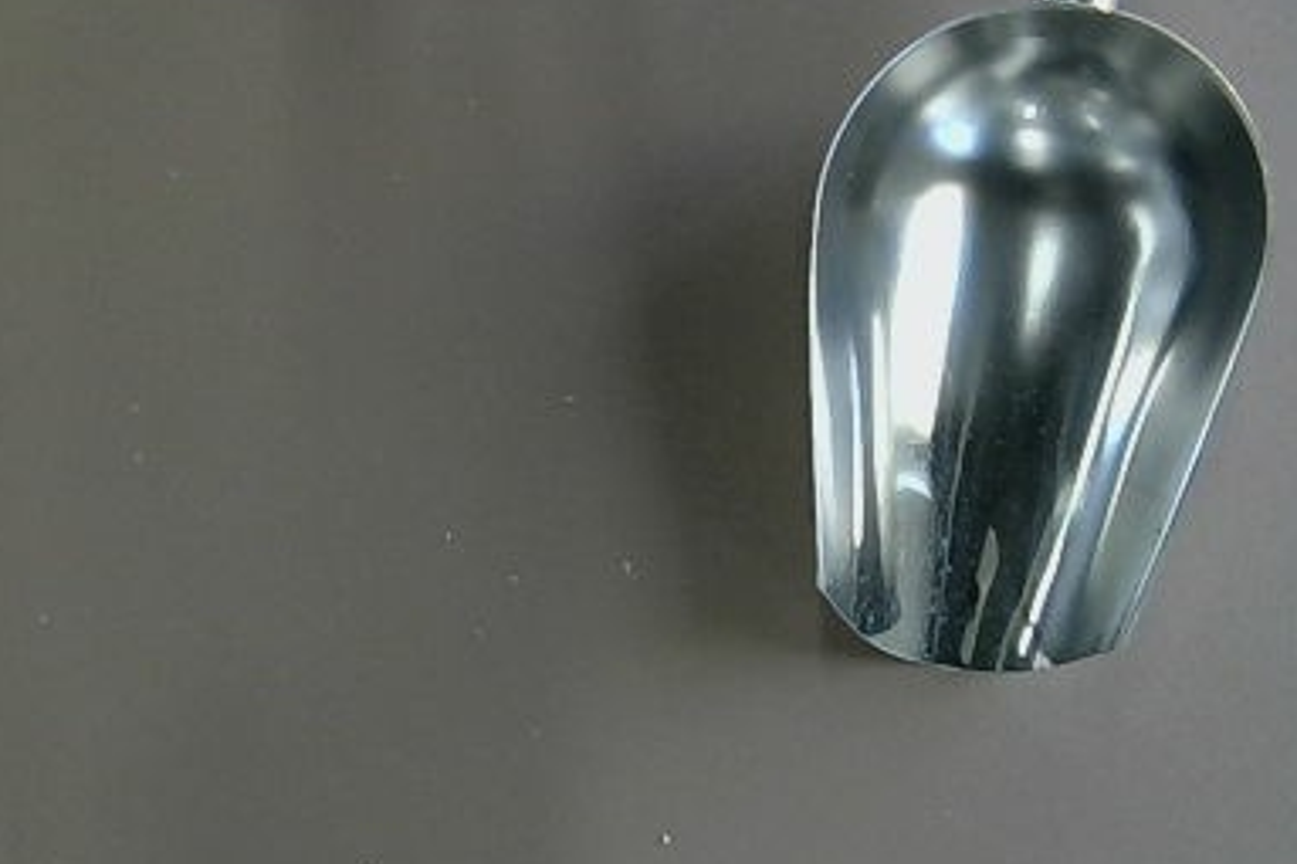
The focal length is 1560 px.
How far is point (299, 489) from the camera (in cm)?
37.2
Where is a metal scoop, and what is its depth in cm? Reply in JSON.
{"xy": [1037, 198], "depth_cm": 34.8}
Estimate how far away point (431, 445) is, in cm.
37.2
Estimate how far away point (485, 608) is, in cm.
36.8
